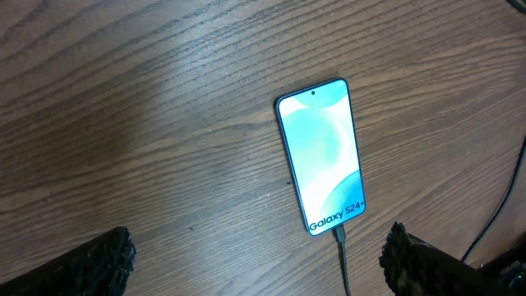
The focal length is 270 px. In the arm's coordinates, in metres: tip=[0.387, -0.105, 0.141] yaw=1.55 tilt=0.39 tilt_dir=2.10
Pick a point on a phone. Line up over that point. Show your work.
Phone: pixel (313, 109)
Where the gripper would land: (205, 145)
Offset right in the image ≈ 0.099 m
Offset up in the image ≈ 0.029 m
Image right, in the arm's axes = (cos(yaw), sin(yaw)) = (cos(1.55), sin(1.55)) = (0.021, 1.000)
Image up, in the arm's axes = (-sin(yaw), cos(yaw)) = (-1.000, 0.021)
Move = offset right × image right + offset up × image up = 0.099 × (0.021, 1.000) + 0.029 × (-1.000, 0.021) = (-0.027, 0.100) m
Target = tip + move = (0.387, -0.105) + (-0.027, 0.100) = (0.360, -0.005) m
Distance to move = √((-0.027)² + 0.100²) = 0.104 m
Lined up before moving (within 0.02 m)? 0.104 ≥ 0.02, so no
